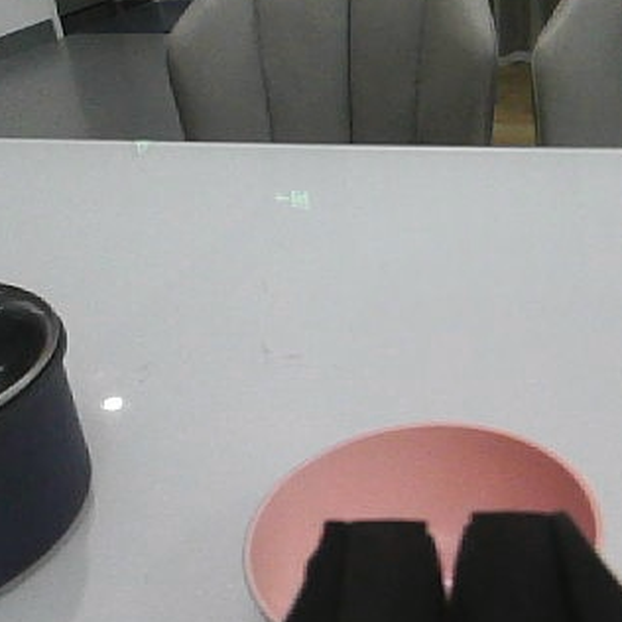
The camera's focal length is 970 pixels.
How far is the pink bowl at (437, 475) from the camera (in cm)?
39.1
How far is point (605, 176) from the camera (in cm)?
83.6
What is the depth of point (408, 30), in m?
1.330
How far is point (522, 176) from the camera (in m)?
0.851
